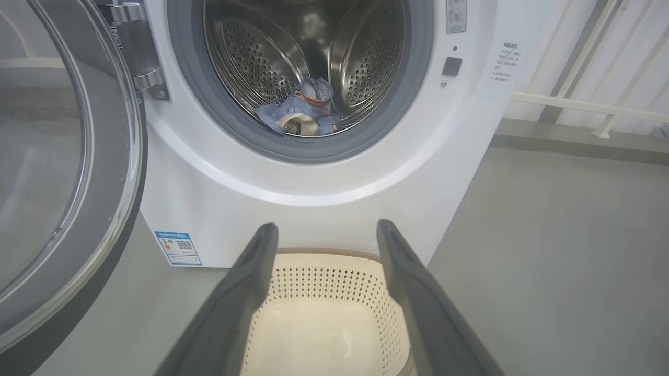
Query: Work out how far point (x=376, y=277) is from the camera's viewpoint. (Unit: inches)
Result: 20.0 inches.
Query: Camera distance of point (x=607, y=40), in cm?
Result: 119.7 centimetres.
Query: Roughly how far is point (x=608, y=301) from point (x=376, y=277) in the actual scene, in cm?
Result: 63.3 centimetres.
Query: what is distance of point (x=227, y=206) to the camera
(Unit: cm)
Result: 46.0 centimetres.
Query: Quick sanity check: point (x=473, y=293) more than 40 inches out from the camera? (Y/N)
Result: N.
